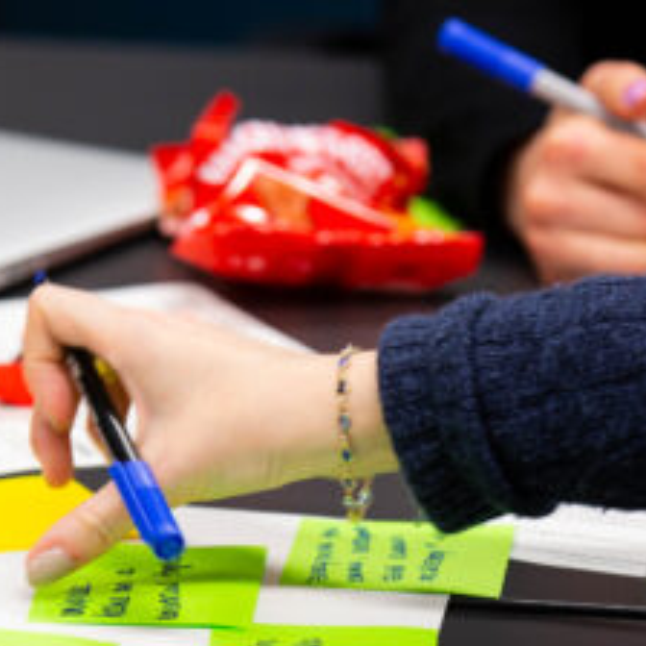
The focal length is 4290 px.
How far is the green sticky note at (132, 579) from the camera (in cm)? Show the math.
Endpoints: (34, 590), (259, 596)
Real size ~ 7.3 cm
Size in the image = sqrt((259 - 34)**2 + (596 - 590)**2) = 225 px
Distance = focal length * real size / size in the image = 4290 * 7.3 / 225 = 139.2 cm
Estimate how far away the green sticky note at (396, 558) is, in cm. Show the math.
Endpoints: (288, 555), (510, 560)
Real size ~ 7.3 cm
Size in the image = sqrt((510 - 288)**2 + (560 - 555)**2) = 222 px
Distance = focal length * real size / size in the image = 4290 * 7.3 / 222 = 141.1 cm
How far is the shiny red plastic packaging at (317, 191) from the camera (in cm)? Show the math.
Endpoints: (152, 166), (483, 251)
Real size ~ 13.7 cm
Size in the image = sqrt((483 - 152)**2 + (251 - 166)**2) = 342 px
Distance = focal length * real size / size in the image = 4290 * 13.7 / 342 = 171.9 cm
